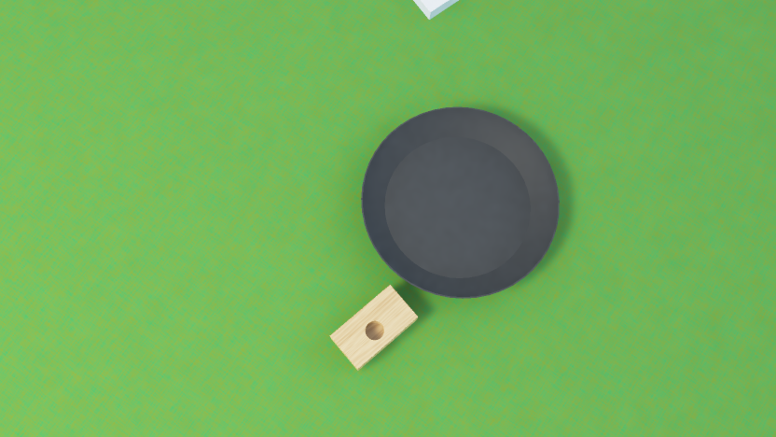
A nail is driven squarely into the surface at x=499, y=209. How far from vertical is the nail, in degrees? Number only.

0

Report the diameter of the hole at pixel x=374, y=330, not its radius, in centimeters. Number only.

1.9

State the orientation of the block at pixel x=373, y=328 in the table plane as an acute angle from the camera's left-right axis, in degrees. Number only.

41

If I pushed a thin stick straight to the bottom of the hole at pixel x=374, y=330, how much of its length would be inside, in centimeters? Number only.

1.7

